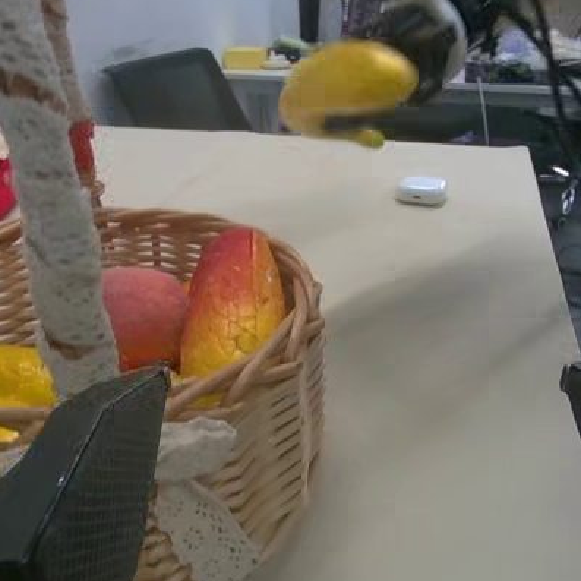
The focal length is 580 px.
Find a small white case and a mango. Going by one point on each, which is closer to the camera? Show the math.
Small white case: at (420, 190), depth ≈ 60.6 cm
Mango: at (230, 303), depth ≈ 26.0 cm
Comparison: 26.0 < 60.6
Closer: mango
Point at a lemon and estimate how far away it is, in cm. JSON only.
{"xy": [3, 378], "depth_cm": 26.6}
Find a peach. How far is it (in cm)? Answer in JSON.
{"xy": [144, 316], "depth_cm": 28.4}
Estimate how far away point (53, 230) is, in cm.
13.4
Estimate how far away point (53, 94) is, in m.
0.127
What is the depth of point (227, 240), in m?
0.294
